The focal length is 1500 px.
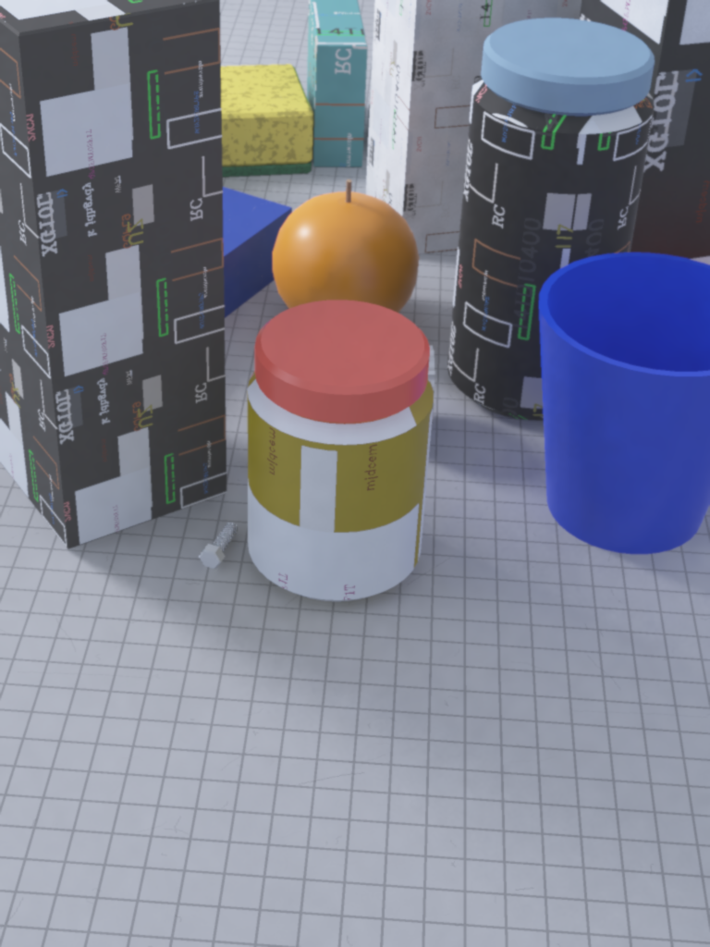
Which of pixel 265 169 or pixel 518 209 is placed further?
pixel 265 169

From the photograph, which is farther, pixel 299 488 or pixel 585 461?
pixel 585 461

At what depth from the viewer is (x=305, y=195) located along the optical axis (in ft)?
2.644

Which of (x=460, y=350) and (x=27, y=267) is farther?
(x=460, y=350)

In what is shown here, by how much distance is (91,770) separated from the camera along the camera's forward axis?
1.557 ft

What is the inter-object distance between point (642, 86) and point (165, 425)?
220mm

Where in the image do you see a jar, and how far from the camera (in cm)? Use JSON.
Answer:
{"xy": [542, 190], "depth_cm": 57.3}

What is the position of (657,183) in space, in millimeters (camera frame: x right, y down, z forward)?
(130, -125, 646)

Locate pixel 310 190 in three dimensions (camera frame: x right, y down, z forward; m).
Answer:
(-0.024, -0.153, 0.811)

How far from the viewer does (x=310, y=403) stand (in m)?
0.490

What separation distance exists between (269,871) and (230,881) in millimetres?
12

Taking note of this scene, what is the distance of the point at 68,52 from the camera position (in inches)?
17.90

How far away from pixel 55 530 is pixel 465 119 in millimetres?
296

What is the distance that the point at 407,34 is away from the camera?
27.38 inches

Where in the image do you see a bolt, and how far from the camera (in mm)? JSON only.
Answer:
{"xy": [217, 547], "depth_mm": 553}

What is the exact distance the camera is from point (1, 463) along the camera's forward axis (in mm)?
602

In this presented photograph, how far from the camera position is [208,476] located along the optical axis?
58.1cm

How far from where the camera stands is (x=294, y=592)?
0.537 meters

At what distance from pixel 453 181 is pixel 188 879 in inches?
16.04
